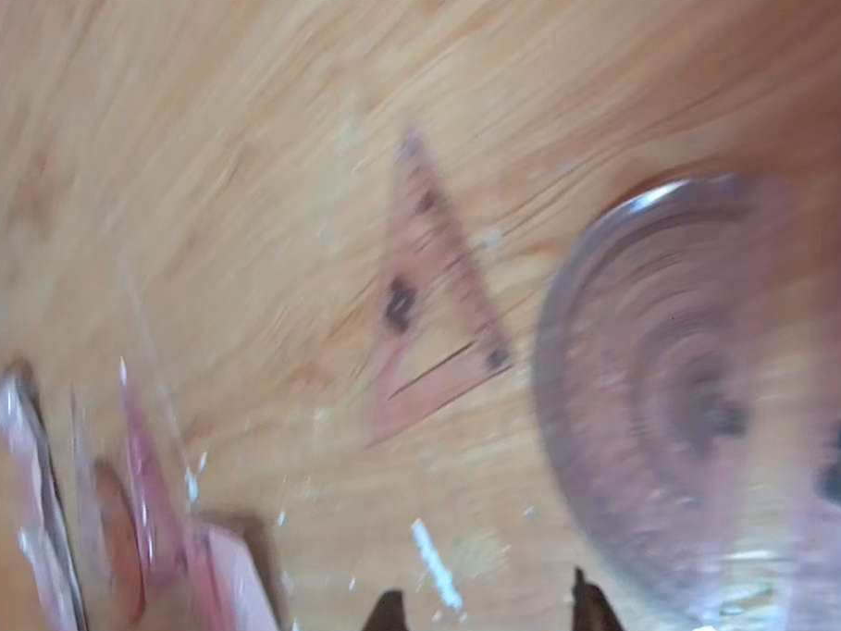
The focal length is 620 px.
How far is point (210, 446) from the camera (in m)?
0.30
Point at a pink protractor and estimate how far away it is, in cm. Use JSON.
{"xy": [643, 390], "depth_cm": 15.3}
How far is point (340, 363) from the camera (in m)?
0.23
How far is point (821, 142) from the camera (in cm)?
12.3
